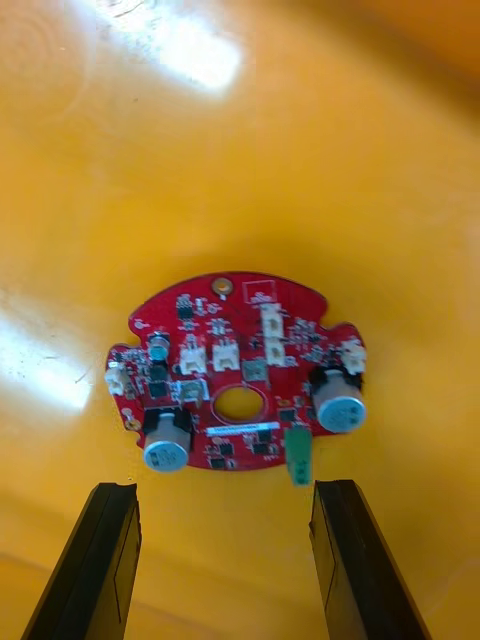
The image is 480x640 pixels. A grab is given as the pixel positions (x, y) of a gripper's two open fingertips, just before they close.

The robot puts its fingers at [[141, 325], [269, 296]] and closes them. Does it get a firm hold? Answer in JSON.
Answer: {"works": false, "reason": "too_narrow"}

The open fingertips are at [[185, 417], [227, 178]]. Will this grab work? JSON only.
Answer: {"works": false, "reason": "finger_hits_object"}

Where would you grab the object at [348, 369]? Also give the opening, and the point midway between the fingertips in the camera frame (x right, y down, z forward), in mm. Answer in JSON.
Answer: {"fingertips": [[85, 340], [332, 280]], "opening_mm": 90, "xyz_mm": [-9, 0, 137]}

